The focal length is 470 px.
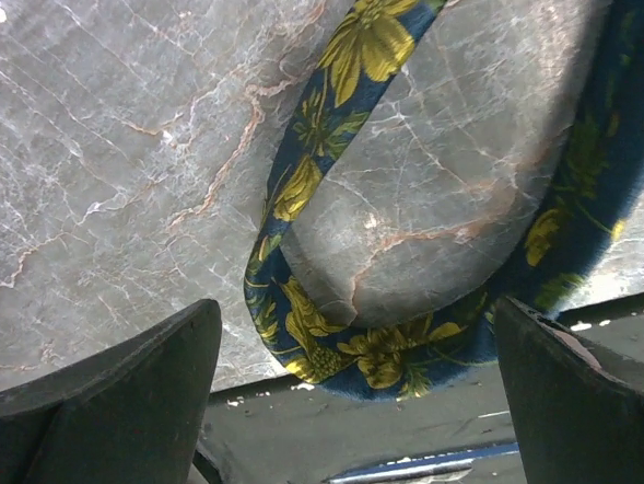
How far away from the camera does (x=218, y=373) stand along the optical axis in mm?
215

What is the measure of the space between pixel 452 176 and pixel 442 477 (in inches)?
5.96

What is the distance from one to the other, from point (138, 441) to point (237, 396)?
0.417 ft

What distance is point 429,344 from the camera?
17.7 cm

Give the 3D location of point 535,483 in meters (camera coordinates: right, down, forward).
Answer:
(0.052, 0.059, 0.109)

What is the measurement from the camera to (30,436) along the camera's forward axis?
0.07 meters

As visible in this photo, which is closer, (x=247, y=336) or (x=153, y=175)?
(x=153, y=175)

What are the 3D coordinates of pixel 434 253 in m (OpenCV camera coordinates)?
(0.041, 0.004, 0.167)

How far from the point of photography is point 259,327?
6.70 inches

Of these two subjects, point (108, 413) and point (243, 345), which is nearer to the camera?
point (108, 413)

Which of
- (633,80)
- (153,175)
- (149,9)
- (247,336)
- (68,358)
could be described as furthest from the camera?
(68,358)

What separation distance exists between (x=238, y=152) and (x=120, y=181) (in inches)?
1.83

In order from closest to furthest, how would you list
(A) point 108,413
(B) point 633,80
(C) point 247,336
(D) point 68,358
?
(A) point 108,413
(B) point 633,80
(C) point 247,336
(D) point 68,358

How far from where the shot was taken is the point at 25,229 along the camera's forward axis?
192 mm

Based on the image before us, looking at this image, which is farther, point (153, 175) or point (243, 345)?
point (243, 345)

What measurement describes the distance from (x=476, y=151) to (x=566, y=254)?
0.144 feet

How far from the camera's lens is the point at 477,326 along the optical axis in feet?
0.55

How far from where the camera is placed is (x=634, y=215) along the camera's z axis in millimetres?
148

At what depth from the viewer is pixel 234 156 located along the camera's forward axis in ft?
0.53

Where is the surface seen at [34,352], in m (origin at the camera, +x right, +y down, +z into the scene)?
(-0.132, 0.051, 0.227)

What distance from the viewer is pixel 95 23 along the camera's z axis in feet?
0.49

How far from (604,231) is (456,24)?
2.97 inches

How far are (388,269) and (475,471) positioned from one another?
116mm
